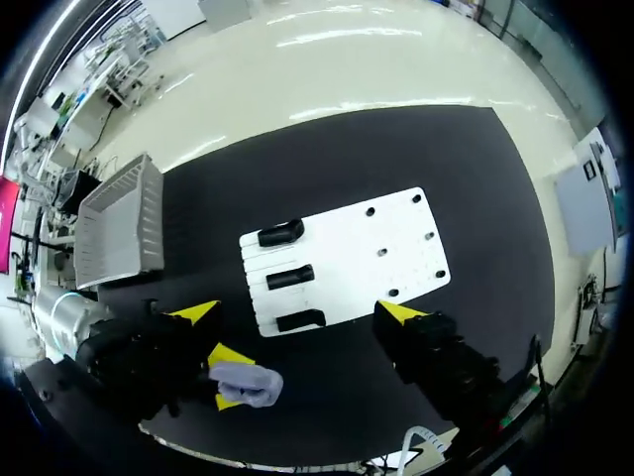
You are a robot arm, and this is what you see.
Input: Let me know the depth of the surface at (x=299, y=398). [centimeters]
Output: 24.9 cm
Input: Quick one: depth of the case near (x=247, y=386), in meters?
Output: 0.108 m
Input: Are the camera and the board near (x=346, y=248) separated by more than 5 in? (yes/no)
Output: Yes
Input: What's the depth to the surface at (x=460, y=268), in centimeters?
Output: 26.3 cm
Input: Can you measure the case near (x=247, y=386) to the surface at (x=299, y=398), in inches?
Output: 8.3 in
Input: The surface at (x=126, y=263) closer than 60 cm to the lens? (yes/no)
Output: Yes
